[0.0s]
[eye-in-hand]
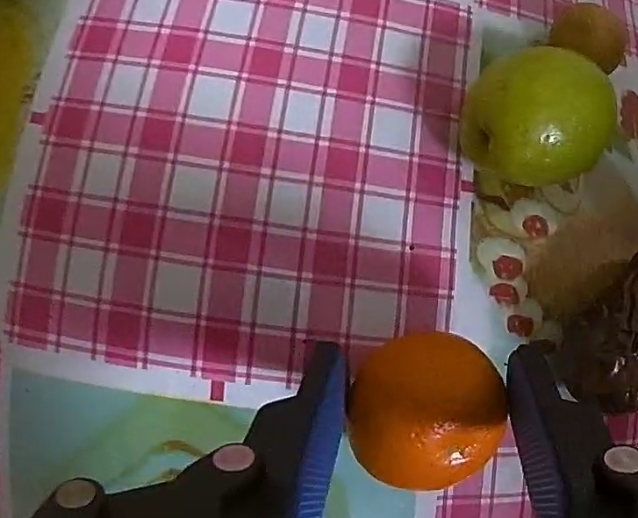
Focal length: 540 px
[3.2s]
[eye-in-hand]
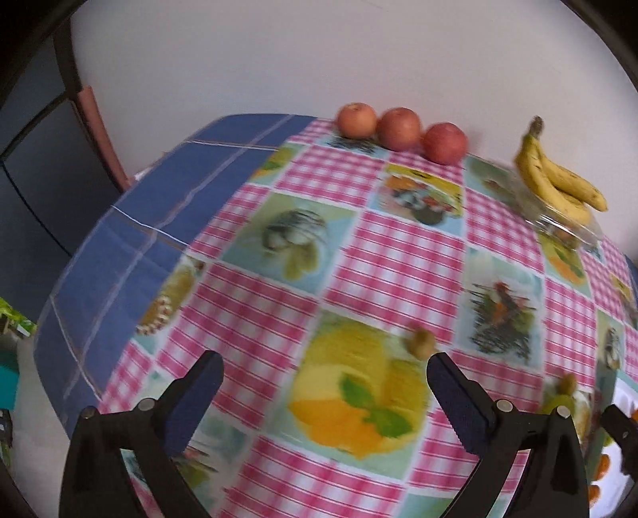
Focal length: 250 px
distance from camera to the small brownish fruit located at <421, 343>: 17 cm
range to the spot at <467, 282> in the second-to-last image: 14 cm
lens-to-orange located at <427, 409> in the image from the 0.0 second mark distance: 11 cm
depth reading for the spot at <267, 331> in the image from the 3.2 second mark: 20 cm
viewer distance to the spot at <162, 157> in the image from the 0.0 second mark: 14 cm
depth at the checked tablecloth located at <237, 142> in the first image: 14 cm
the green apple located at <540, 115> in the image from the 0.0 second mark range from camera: 12 cm
